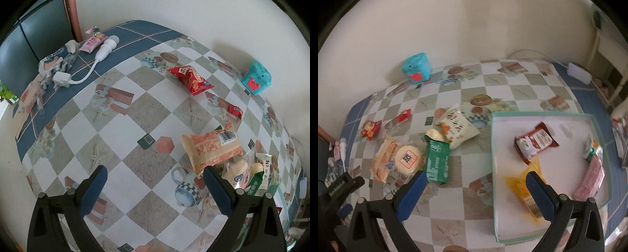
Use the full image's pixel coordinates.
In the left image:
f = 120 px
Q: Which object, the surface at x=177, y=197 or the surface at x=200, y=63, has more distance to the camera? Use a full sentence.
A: When the surface at x=177, y=197 and the surface at x=200, y=63 are compared by camera distance, the farther is the surface at x=200, y=63.
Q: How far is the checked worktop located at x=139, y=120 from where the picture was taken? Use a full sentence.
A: The depth of the checked worktop located at x=139, y=120 is 21 cm.
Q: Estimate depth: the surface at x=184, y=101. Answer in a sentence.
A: The distance between the camera and the surface at x=184, y=101 comes out to 23 cm.
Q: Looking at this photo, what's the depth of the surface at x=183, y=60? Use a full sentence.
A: Measured from the camera, the surface at x=183, y=60 is 28 cm away.
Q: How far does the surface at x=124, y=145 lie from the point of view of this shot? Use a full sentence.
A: From where the picture was taken, the surface at x=124, y=145 is about 19 cm away.
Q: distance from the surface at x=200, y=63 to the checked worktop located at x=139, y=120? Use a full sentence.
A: The surface at x=200, y=63 and the checked worktop located at x=139, y=120 are 25 cm apart.
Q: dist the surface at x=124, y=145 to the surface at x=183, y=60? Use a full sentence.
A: The direct distance between the surface at x=124, y=145 and the surface at x=183, y=60 works out to 27 cm.
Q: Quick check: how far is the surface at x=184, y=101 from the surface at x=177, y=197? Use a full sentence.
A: The Euclidean distance from the surface at x=184, y=101 to the surface at x=177, y=197 measures 18 cm.
